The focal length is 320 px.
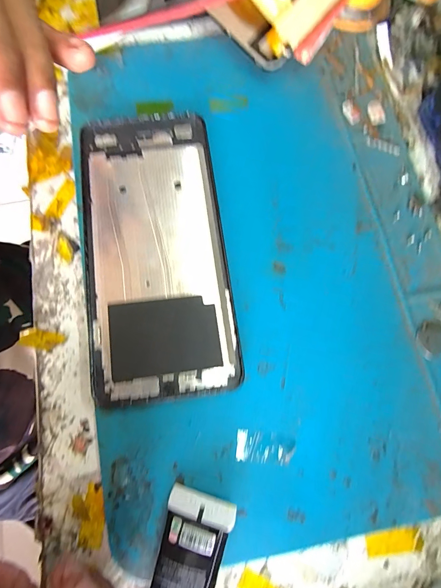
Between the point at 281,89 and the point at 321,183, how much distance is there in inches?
2.59

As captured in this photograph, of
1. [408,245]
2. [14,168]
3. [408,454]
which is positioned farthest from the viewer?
[14,168]

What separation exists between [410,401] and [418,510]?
1.90 inches

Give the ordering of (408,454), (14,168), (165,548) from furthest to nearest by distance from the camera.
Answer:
(14,168) > (408,454) > (165,548)

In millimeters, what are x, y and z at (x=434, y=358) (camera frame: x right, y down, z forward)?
(109, 33, 169)

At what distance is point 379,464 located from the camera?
6.03 inches

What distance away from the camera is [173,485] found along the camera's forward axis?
14.3 centimetres

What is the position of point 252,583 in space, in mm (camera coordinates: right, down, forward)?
(14, 128, 138)

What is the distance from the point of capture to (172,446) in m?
0.148

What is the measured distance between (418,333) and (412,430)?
0.049 m

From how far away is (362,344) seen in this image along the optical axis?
0.169 metres

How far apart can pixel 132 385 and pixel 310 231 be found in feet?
0.418

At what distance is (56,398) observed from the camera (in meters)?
0.150

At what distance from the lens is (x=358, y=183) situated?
192mm

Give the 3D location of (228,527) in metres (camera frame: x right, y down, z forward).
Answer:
(0.003, 0.099, 0.132)

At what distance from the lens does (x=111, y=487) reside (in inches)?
5.51

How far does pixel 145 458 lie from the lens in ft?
0.476

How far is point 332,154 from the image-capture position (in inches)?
7.82

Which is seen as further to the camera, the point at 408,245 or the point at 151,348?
the point at 408,245

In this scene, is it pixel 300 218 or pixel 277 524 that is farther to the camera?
pixel 300 218

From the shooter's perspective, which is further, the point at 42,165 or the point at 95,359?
the point at 42,165

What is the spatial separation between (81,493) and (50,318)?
0.280ft

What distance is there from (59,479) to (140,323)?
0.267 ft
